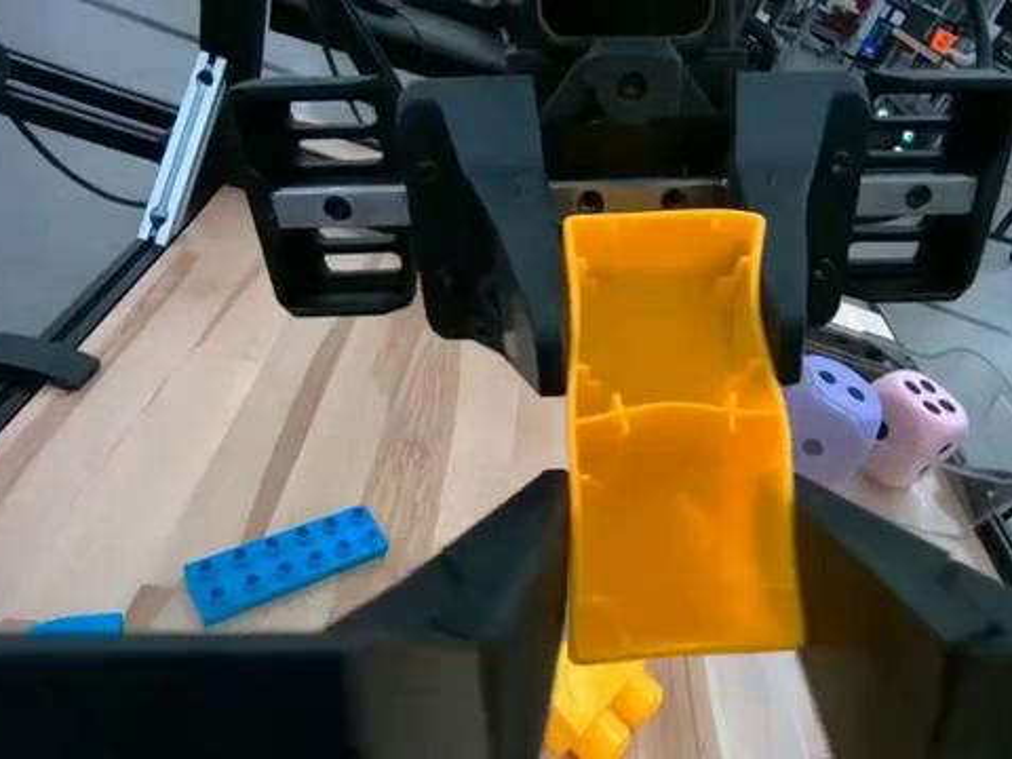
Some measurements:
[request] Next: overall length of the yellow plastic building brick near x=682, y=580. (in centimetres) Format: JSON
[reply] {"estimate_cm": 6.5}
[request] Tell me if the yellow plastic building brick near x=682, y=580 would slide into a 1.9 centimeters opening without touching the sides. Format: JSON
[reply] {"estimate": false}
